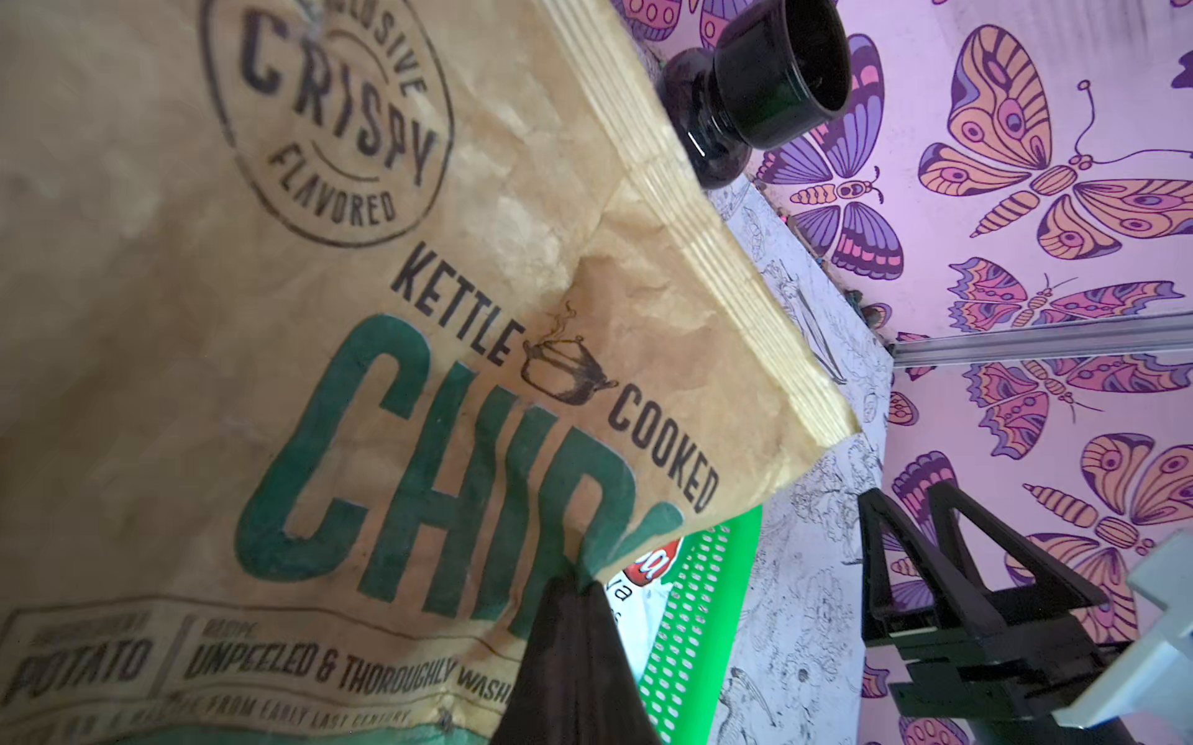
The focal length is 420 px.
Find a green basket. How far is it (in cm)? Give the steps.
Pixel: (710, 578)
Opposite edges: (665, 612), (736, 630)
Size in pixels = √((736 − 665)² + (630 − 612)²) = 73 px
Physical size ≈ 5.2 cm
Distance = focal length × physical size ÷ size in pixels = 420 × 5.2 ÷ 73 = 29.9 cm
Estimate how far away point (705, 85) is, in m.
0.307
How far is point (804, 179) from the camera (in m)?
0.544
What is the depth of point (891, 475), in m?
0.730
